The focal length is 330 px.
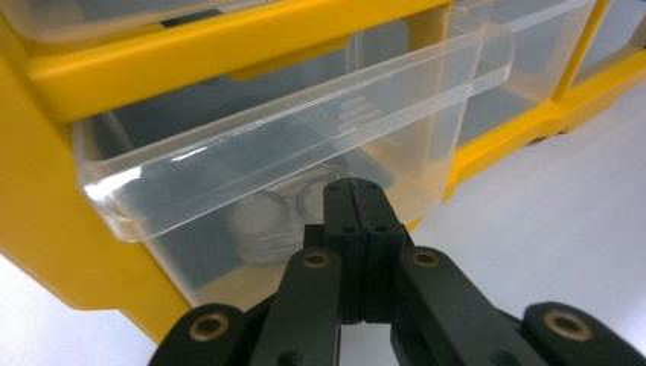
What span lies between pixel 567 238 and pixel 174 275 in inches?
7.10

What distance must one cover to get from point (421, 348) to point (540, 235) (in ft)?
0.460

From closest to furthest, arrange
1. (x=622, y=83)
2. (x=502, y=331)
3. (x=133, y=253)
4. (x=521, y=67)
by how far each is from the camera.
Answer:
1. (x=502, y=331)
2. (x=133, y=253)
3. (x=521, y=67)
4. (x=622, y=83)

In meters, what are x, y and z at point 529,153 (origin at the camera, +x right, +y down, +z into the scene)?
(0.135, -0.020, 0.214)

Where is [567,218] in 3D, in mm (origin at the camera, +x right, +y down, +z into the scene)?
(130, 19, 174)

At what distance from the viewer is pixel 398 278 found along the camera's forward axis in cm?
6.8

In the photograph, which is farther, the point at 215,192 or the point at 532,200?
the point at 532,200

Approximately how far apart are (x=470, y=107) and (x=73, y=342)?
21.8 centimetres

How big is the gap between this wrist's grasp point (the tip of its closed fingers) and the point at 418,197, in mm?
61

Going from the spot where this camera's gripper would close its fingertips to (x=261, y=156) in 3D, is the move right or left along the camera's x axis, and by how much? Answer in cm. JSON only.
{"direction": "left", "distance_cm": 2.3}

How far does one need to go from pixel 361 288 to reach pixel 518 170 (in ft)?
0.562

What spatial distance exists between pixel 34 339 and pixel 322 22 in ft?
0.582

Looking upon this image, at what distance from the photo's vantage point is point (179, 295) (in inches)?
3.85

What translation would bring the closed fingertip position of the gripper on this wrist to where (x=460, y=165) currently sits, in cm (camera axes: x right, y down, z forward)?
(6.4, -1.7, 6.2)

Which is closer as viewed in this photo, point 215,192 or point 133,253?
point 215,192

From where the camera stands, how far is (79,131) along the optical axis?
0.233 feet

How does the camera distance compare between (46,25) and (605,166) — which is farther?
(605,166)

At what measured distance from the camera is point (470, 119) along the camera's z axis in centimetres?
17.9

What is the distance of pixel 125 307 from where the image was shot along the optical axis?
0.101 meters

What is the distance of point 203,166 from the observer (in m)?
0.061

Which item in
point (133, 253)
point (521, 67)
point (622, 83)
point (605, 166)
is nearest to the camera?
point (133, 253)

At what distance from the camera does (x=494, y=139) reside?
18.9 cm

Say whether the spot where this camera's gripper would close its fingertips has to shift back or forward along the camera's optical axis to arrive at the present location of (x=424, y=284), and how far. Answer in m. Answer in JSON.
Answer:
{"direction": "back", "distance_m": 0.053}

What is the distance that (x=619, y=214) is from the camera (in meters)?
0.174

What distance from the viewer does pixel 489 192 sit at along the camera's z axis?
19.1 centimetres

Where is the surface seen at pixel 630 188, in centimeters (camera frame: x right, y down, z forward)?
(17.4, 0.3, 18.6)

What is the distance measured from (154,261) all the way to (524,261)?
15.9 cm
